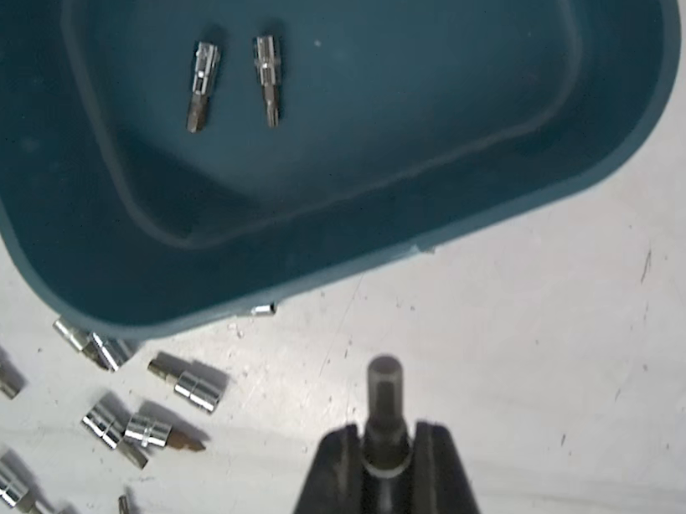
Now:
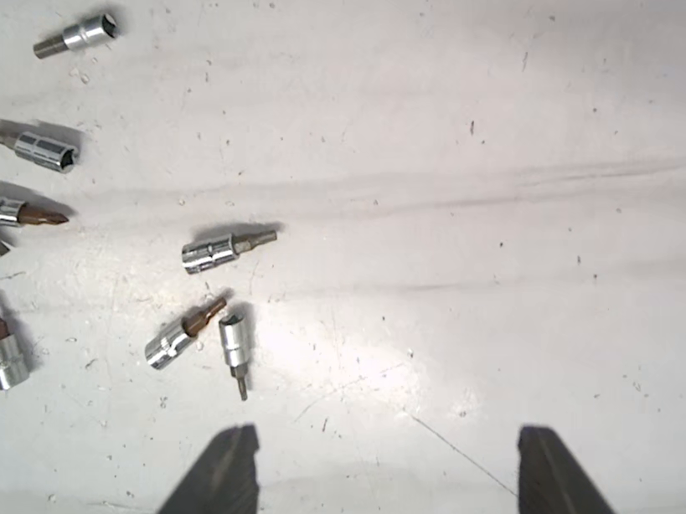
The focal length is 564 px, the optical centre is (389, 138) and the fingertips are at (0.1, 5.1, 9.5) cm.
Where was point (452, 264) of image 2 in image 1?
out of view
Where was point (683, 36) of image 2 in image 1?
out of view
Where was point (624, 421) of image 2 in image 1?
out of view
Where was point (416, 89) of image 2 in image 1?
[522, 399]
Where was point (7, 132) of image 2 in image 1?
[167, 369]
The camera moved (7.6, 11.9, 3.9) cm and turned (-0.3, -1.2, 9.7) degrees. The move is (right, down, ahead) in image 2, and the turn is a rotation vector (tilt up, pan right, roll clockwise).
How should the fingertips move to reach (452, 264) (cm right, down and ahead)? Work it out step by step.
Match in image 1: out of view, so can't triangulate
Depth ≈ 23.1 cm
Right of the camera ≈ 2.6 cm
Down from the camera ≈ 4.8 cm
From the fingertips = (right, down, depth) - fingertips = (2.6, 4.8, 23.1) - (0.1, 5.1, 9.5) = (2.5, -0.3, 13.6) cm
Would closing now pinch that exact spot? no
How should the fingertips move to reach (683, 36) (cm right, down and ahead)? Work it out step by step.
Match in image 1: out of view, so can't triangulate
Depth ≈ 21.6 cm
Right of the camera ≈ 11.3 cm
Down from the camera ≈ -3.6 cm
From the fingertips = (right, down, depth) - fingertips = (11.3, -3.6, 21.6) - (0.1, 5.1, 9.5) = (11.2, -8.7, 12.1) cm
Would closing now pinch that exact spot? no
